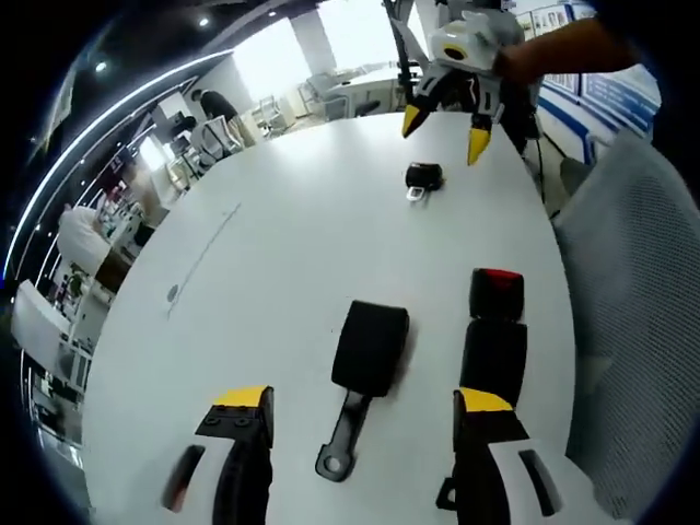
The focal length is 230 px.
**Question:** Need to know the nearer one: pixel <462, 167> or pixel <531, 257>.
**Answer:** Pixel <531, 257> is the nearer one.

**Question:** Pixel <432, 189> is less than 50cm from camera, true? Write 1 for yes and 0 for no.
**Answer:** 1

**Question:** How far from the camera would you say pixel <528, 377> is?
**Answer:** Depth: 14.9cm.

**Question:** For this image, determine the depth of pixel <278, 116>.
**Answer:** The camera is 300.2cm from pixel <278, 116>.

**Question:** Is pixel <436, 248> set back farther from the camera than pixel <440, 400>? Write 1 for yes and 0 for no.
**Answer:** 1

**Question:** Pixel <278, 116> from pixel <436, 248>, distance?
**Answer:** Straight line: 408.4cm.

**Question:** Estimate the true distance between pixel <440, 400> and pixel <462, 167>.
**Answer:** About 34.4cm apart.

